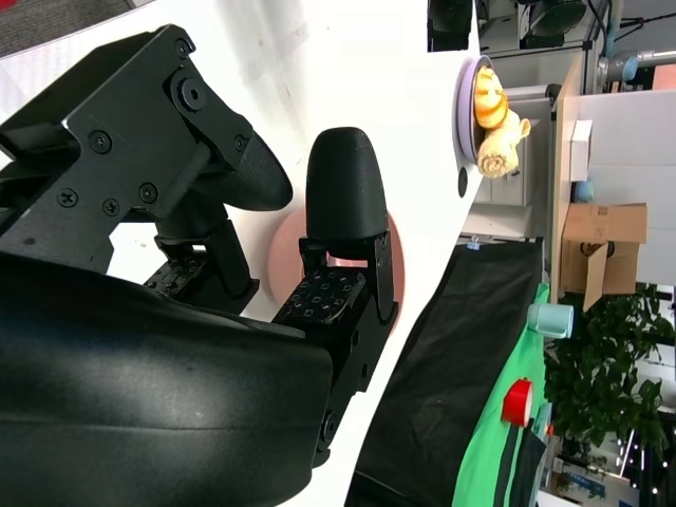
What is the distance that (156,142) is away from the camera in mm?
80

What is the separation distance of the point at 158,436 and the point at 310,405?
0.034 metres

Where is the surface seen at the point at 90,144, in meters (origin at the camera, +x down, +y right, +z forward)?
(-0.019, -0.042, 0.069)

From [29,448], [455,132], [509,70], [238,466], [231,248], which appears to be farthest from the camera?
[509,70]

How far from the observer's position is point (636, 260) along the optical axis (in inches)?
70.99

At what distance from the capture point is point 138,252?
257mm

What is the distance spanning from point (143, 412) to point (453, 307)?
100.0cm

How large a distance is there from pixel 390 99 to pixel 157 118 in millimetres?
458

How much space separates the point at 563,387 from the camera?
11.235 ft

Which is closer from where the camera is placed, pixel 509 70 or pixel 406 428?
pixel 406 428

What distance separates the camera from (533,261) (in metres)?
1.023

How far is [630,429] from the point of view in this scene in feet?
11.244

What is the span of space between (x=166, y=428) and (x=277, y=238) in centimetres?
28.7

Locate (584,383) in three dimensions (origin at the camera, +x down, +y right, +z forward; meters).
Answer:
(1.030, 1.970, 3.331)

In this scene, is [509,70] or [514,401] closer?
[514,401]

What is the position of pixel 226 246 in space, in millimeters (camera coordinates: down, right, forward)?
(-3, -36, 133)

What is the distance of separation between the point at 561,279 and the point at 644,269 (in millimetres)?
427

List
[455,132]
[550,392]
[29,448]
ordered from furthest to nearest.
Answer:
[550,392]
[455,132]
[29,448]

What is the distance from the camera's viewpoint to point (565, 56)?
5.559ft

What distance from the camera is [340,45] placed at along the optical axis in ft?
1.310

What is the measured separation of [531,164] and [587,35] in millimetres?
555

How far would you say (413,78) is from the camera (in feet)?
1.776
